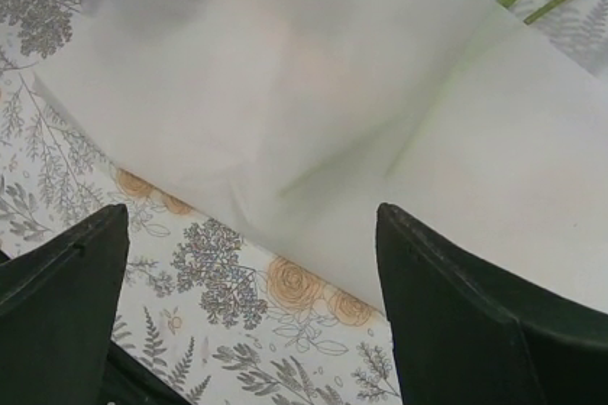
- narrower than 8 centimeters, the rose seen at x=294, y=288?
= yes
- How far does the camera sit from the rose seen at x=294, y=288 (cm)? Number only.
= 38.1
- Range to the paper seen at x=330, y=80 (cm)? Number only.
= 41.2
